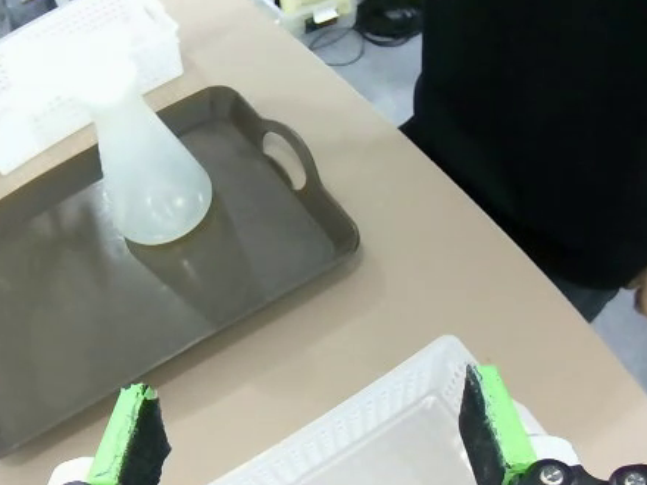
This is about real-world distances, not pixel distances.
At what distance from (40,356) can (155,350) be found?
117 mm

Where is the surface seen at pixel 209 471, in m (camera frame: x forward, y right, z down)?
(0.376, -0.087, 0.175)

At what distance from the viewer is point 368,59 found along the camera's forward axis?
1.963 metres

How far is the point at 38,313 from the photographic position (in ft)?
1.508

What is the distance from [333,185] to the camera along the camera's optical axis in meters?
0.525

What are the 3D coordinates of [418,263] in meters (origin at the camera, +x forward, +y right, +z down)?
(0.469, 0.085, 0.019)

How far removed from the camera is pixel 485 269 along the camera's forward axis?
1.509ft

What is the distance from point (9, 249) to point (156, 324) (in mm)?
214

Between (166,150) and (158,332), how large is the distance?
15.8 centimetres

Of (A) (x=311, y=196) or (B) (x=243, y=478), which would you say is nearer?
(B) (x=243, y=478)

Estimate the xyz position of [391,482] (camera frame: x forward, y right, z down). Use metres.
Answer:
(0.363, 0.052, 0.176)

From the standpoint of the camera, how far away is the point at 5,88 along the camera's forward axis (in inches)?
26.18

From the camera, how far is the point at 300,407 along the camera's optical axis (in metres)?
0.402

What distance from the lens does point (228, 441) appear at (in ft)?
1.275

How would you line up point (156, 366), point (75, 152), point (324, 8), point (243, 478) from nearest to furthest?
point (243, 478) → point (156, 366) → point (75, 152) → point (324, 8)

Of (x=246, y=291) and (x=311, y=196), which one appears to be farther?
(x=311, y=196)

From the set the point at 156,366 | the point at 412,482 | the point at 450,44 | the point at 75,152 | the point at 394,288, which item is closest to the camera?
the point at 412,482

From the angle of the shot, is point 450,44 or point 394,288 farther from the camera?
point 450,44

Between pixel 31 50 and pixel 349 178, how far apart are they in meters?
0.503

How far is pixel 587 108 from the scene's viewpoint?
0.404 meters

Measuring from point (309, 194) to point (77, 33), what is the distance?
47.8 cm

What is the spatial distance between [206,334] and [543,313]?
0.284 meters

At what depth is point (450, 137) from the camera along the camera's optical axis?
573 mm
